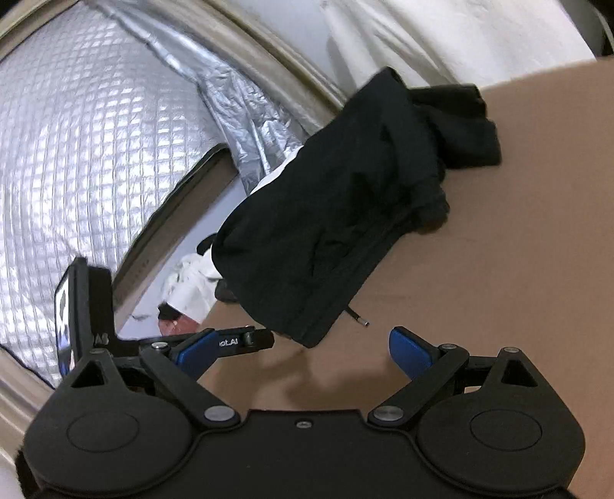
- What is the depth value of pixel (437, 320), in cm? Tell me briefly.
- In camera coordinates, pixel (437, 320) has a depth of 32.4 cm.
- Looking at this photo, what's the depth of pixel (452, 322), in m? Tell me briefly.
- Along the camera's viewing axis, pixel (452, 322) is 0.306 m out.
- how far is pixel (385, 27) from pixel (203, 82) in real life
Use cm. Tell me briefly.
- The straight-line distance between pixel (203, 82) and pixel (385, 27) is 88.3 cm.
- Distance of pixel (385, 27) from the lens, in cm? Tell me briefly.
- Looking through the camera, pixel (385, 27) is about 60.0 cm away.
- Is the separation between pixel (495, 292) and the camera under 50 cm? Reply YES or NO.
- YES
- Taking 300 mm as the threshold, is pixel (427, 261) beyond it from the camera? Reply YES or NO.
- YES
